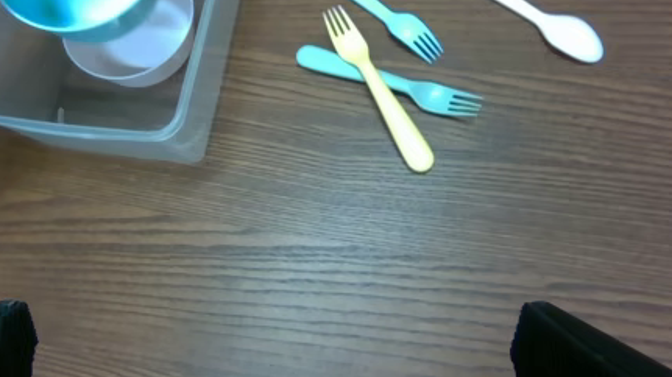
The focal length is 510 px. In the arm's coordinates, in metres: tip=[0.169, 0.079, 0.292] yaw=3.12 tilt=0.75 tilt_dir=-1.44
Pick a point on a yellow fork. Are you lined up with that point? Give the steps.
Yellow fork: pixel (348, 39)
Spot straight below the gripper: (325, 316)
Offset right in the image ≈ 0.027 m
Offset up in the image ≈ 0.227 m
Image right, in the arm's axes = (cos(yaw), sin(yaw)) = (cos(3.12), sin(3.12)) = (-1.000, 0.022)
Image up, in the arm's axes = (-sin(yaw), cos(yaw)) = (-0.022, -1.000)
Move = offset right · image right + offset up · image up = 0.027 · (-1.000, 0.022) + 0.227 · (-0.022, -1.000) = (-0.032, -0.226) m
Goal = tip + move = (0.169, 0.079) + (-0.032, -0.226) = (0.137, -0.147) m
Distance to move = √((-0.032)² + (-0.226)²) = 0.228 m
Lined up (within 0.02 m)? 0.228 ≥ 0.02, so no
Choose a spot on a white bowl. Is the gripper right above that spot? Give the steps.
White bowl: pixel (142, 56)
Spot straight below the gripper: (325, 316)
Offset right in the image ≈ -0.166 m
Offset up in the image ≈ 0.232 m
Image right, in the arm's axes = (cos(yaw), sin(yaw)) = (cos(3.12), sin(3.12)) = (-1.000, 0.022)
Image up, in the arm's axes = (-sin(yaw), cos(yaw)) = (-0.022, -1.000)
Move = offset right · image right + offset up · image up = -0.166 · (-1.000, 0.022) + 0.232 · (-0.022, -1.000) = (0.161, -0.236) m
Goal = tip + move = (0.169, 0.079) + (0.161, -0.236) = (0.330, -0.157) m
Distance to move = √(0.161² + (-0.236)²) = 0.286 m
Lined up (within 0.02 m)? 0.286 ≥ 0.02, so no
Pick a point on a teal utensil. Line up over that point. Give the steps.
Teal utensil: pixel (403, 22)
Spot straight below the gripper: (325, 316)
Offset right in the image ≈ 0.075 m
Offset up in the image ≈ 0.242 m
Image right, in the arm's axes = (cos(yaw), sin(yaw)) = (cos(3.12), sin(3.12)) = (-1.000, 0.022)
Image up, in the arm's axes = (-sin(yaw), cos(yaw)) = (-0.022, -1.000)
Move = offset right · image right + offset up · image up = 0.075 · (-1.000, 0.022) + 0.242 · (-0.022, -1.000) = (-0.080, -0.240) m
Goal = tip + move = (0.169, 0.079) + (-0.080, -0.240) = (0.089, -0.161) m
Distance to move = √((-0.080)² + (-0.240)²) = 0.253 m
Lined up before moving (within 0.02 m)? 0.253 ≥ 0.02, so no
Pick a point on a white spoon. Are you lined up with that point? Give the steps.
White spoon: pixel (569, 33)
Spot straight below the gripper: (325, 316)
Offset right in the image ≈ 0.206 m
Offset up in the image ≈ 0.220 m
Image right, in the arm's axes = (cos(yaw), sin(yaw)) = (cos(3.12), sin(3.12)) = (-1.000, 0.022)
Image up, in the arm's axes = (-sin(yaw), cos(yaw)) = (-0.022, -1.000)
Move = offset right · image right + offset up · image up = 0.206 · (-1.000, 0.022) + 0.220 · (-0.022, -1.000) = (-0.211, -0.215) m
Goal = tip + move = (0.169, 0.079) + (-0.211, -0.215) = (-0.042, -0.136) m
Distance to move = √((-0.211)² + (-0.215)²) = 0.301 m
Lined up (within 0.02 m)? 0.301 ≥ 0.02, so no
